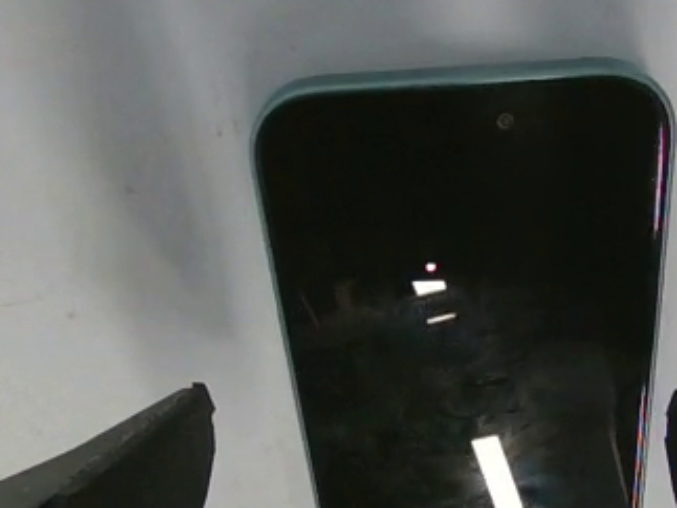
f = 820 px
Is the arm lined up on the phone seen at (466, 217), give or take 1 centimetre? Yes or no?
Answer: no
